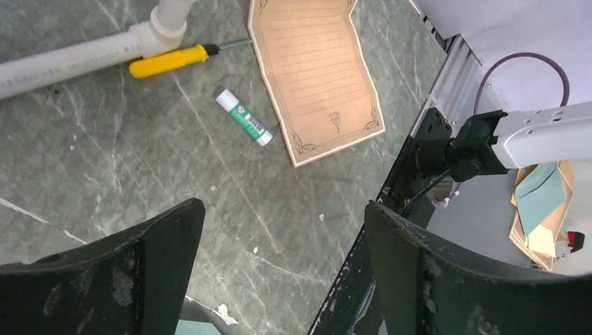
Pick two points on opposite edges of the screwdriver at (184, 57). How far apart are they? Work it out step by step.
Physical span ≈ 15.2 cm
Endpoints: (130, 71), (250, 41)
Span in the image = √((250 - 130)² + (71 - 41)²) = 124 px
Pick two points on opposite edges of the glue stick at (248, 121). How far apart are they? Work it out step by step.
Physical span ≈ 8.1 cm
Endpoints: (220, 93), (268, 141)
Span in the image = √((268 - 220)² + (141 - 93)²) = 68 px
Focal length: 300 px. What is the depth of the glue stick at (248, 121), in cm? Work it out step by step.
Depth = focal length × physical span / span in the image = 300 × 8.1 / 68 = 35.7 cm
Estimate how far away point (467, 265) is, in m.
0.071
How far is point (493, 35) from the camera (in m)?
0.587
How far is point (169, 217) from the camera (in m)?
0.113
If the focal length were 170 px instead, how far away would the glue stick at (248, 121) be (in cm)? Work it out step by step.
Depth = focal length × physical span / span in the image = 170 × 8.1 / 68 = 20.2 cm
